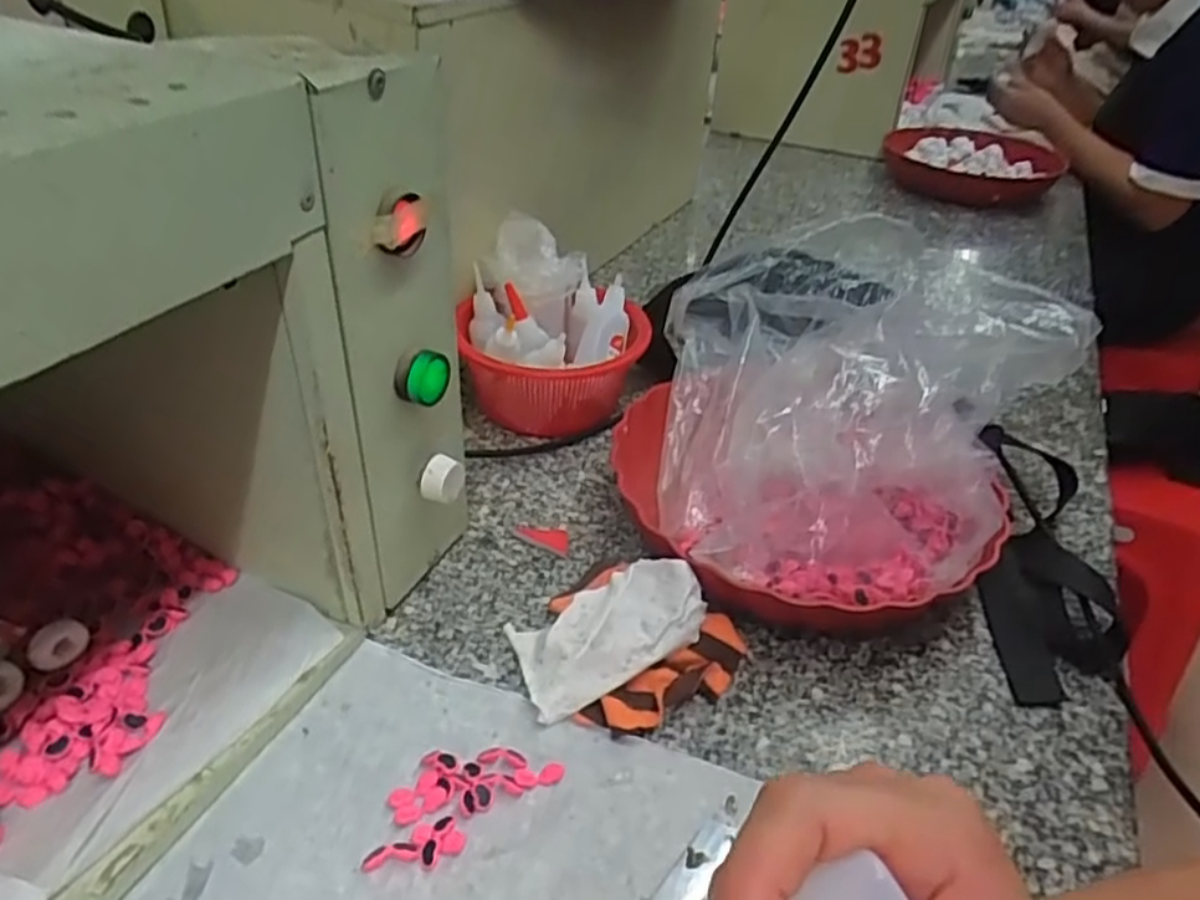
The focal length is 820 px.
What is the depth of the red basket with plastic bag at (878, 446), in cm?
56.9
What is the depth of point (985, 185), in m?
1.125
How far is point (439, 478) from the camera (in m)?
0.444
